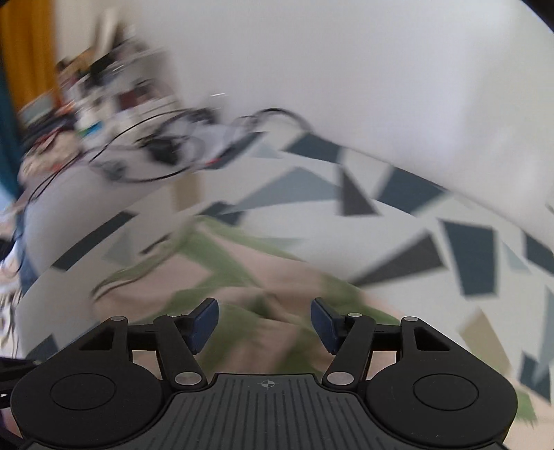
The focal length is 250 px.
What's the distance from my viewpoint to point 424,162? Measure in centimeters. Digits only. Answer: 36
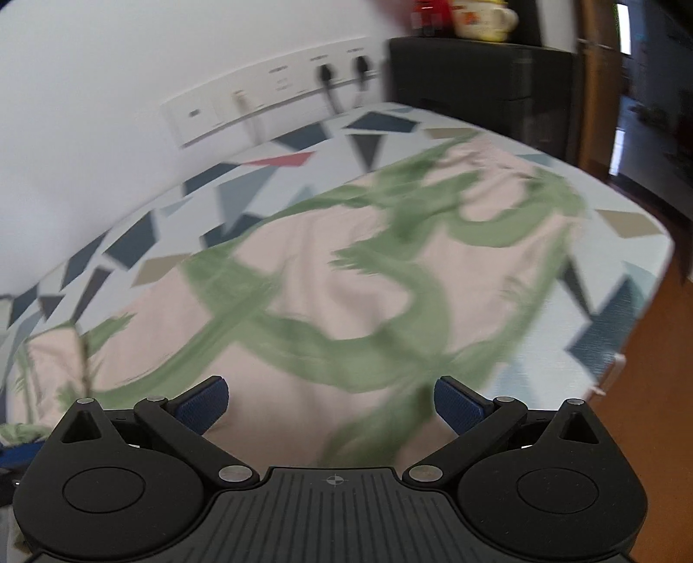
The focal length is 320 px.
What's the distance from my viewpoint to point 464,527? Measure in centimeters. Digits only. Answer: 4
